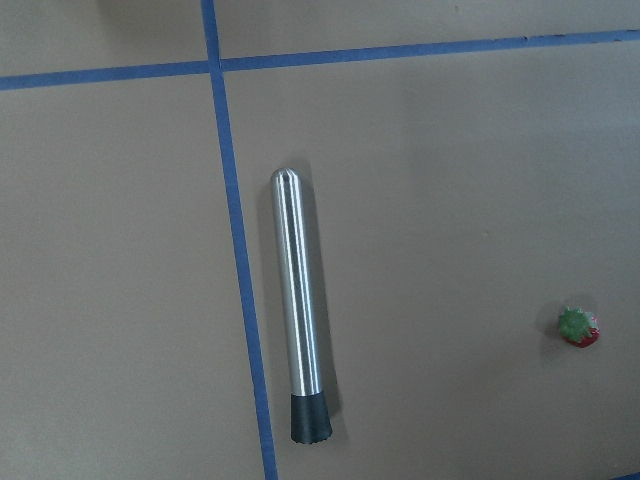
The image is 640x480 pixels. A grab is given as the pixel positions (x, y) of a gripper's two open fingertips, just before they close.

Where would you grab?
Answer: [[267, 304], [325, 299]]

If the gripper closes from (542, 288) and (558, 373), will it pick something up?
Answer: No

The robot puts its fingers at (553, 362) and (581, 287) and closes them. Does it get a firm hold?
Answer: Yes

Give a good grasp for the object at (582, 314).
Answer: [[561, 354], [576, 296]]

